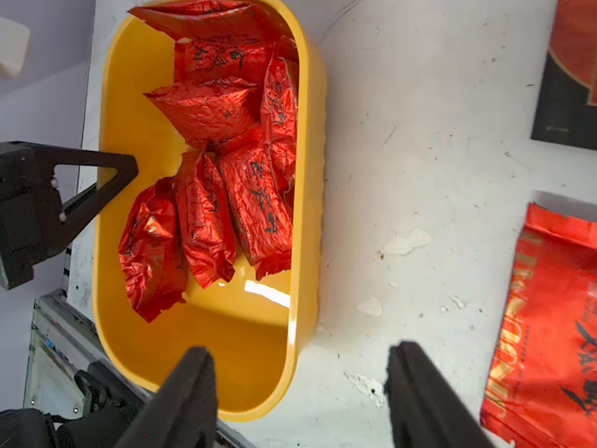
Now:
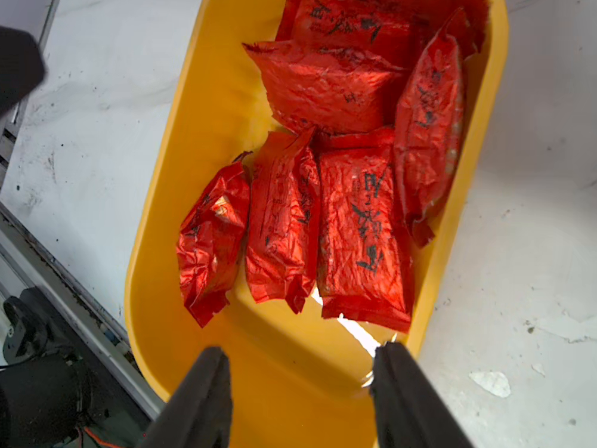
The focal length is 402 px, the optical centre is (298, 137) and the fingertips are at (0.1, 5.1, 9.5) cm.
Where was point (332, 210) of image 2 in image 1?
[238, 197]
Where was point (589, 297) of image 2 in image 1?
[407, 217]
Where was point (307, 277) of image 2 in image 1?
[228, 250]
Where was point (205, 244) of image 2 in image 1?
[140, 257]
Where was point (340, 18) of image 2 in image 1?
[215, 55]
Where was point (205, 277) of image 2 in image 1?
[144, 282]
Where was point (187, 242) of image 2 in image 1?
[126, 259]
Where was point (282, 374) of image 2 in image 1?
[240, 343]
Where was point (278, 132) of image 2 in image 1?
[188, 152]
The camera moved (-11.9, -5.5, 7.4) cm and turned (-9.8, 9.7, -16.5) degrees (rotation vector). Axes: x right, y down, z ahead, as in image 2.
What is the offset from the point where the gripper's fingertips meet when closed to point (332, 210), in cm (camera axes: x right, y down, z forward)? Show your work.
Match in image 1: (238, 197)
Lens distortion: small
Corrected for the turn = (238, 197) rotated by (9.8, -9.7, 16.5) degrees = (162, 99)
Shift in x = 162 - 332 = -170 px
Pixels from centre = 162 - 298 = -136 px
Depth = (focal length * move right - pixels from centre * move ahead) / shift = (402 * (-11.9) - (-136) * 7.4) / (-170) = (-4783.8 - (-1006.4)) / (-170) = -3777.4 / (-170) = 22.2 cm
Right of the camera ~ 1.9 cm
Down from the camera ~ 3.8 cm
From the fingertips = (right, down, depth) - fingertips = (1.9, 3.8, 22.2) - (0.1, 5.1, 9.5) = (1.8, -1.3, 12.7) cm
Between the fingers? no
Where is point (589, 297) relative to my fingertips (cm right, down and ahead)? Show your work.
Match in image 1: (407, 217)
Lens distortion: small
Corrected for the turn = (407, 217) rotated by (9.8, -9.7, 16.5) degrees = (320, 163)
Shift in x = 320 - 589 = -269 px
Pixels from centre = 320 - 298 = 22 px
Depth = (focal length * move right - pixels from centre * move ahead) / shift = (402 * (-11.9) - 22 * 7.4) / (-269) = (-4783.8 - 162.8) / (-269) = -4946.6 / (-269) = 18.4 cm
Right of the camera ~ 13.4 cm
Down from the camera ~ 6.9 cm
From the fingertips = (right, down, depth) - fingertips = (13.4, 6.9, 18.4) - (0.1, 5.1, 9.5) = (13.3, 1.8, 8.9) cm
Between the fingers? no
